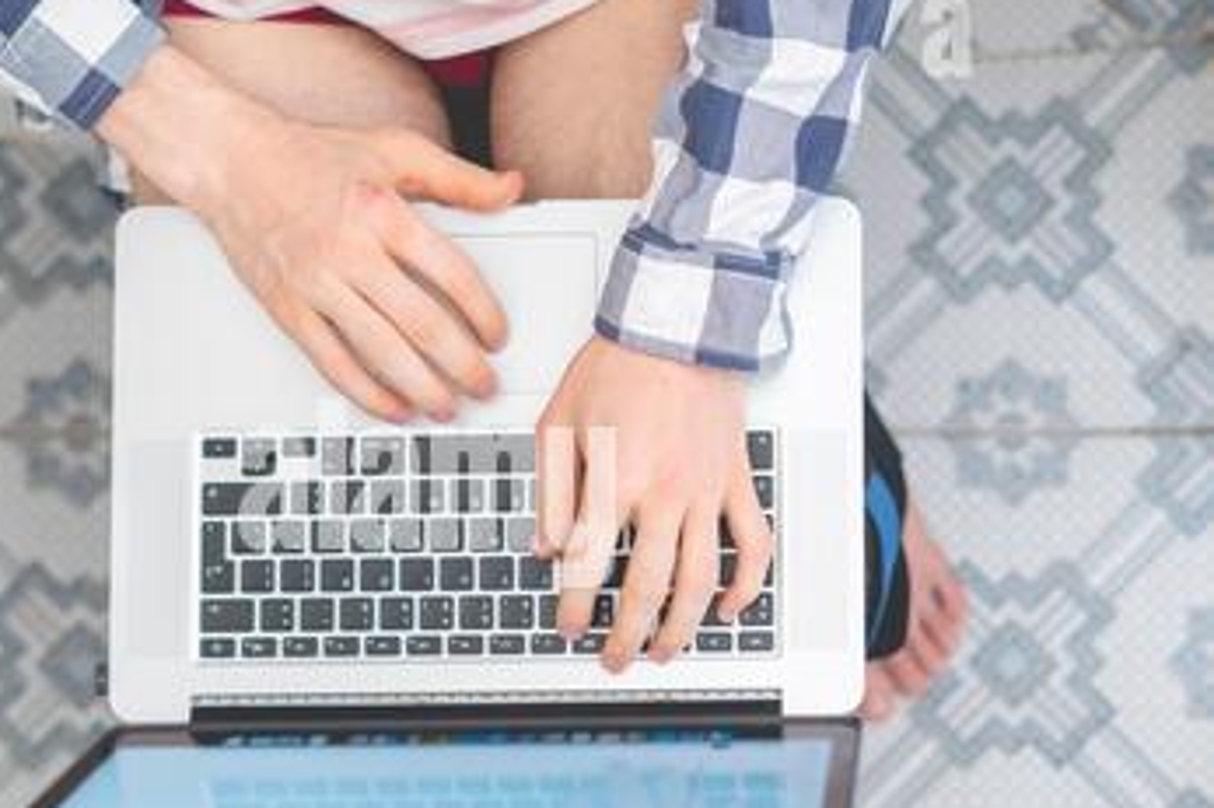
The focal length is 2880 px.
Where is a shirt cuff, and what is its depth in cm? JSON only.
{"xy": [697, 306], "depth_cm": 124.4}
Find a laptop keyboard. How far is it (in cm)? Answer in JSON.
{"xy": [407, 550], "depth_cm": 132.5}
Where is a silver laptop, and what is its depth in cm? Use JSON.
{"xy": [439, 631], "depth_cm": 132.5}
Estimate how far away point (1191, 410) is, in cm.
164.8
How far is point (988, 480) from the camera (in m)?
1.658
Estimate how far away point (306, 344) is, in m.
1.307
